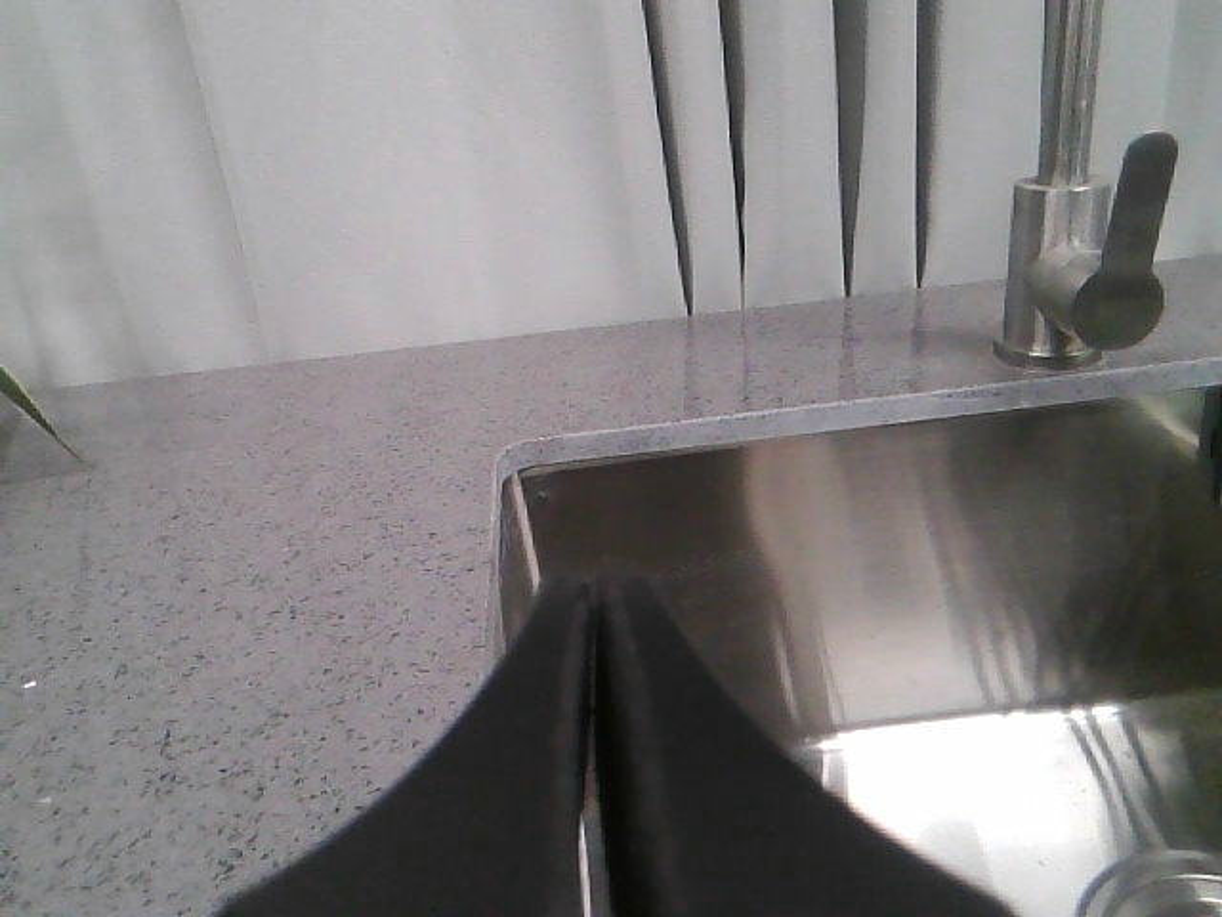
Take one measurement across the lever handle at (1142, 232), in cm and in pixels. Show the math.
True size ~ 9.3 cm
Opposite edges: (1103, 348), (1175, 140)
Apparent size = sqrt((1175 - 1103)**2 + (348 - 140)**2) = 220 px
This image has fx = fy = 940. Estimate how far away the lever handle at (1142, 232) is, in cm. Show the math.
Distance from the camera = focal length * true size / apparent size = 940 * 9.3 / 220 = 39.7 cm
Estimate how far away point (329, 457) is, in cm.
47.4
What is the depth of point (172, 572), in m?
0.38
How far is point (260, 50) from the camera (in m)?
0.54
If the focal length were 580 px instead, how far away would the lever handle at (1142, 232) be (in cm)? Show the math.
Distance from the camera = focal length * true size / apparent size = 580 * 9.3 / 220 = 24.5 cm
